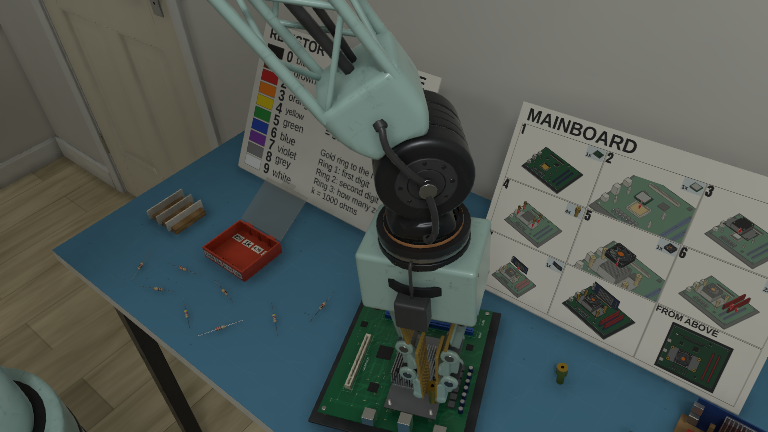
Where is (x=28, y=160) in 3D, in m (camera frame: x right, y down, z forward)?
(-1.558, -0.243, 2.737)

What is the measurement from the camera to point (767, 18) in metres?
0.73

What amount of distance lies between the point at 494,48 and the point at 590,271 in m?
0.38

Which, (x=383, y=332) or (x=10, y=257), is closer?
(x=383, y=332)

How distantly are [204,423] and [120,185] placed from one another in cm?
122.7

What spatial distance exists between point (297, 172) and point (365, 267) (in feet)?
2.13

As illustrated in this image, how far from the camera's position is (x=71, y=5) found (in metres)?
1.95

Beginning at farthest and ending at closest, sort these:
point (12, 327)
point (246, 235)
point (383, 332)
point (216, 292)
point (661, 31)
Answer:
point (12, 327) > point (246, 235) > point (216, 292) > point (383, 332) > point (661, 31)

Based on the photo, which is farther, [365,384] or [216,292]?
[216,292]

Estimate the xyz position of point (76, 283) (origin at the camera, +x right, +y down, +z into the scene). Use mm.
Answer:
(-1097, 241, 2227)

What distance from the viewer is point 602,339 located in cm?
90.8

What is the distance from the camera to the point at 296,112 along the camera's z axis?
1202 mm

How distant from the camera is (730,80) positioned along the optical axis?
793 mm

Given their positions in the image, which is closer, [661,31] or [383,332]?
[661,31]

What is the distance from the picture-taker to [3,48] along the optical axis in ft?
8.21

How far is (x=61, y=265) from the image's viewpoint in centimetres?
230.4

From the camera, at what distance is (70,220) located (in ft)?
8.19

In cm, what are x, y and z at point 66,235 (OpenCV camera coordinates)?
(-123.5, 7.6, 243.0)

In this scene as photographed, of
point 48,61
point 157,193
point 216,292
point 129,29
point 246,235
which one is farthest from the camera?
point 48,61

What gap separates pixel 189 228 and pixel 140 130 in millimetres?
1148

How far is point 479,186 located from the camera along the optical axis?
1202mm

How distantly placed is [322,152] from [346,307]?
31.9 cm

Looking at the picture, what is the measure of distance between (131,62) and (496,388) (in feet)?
5.13
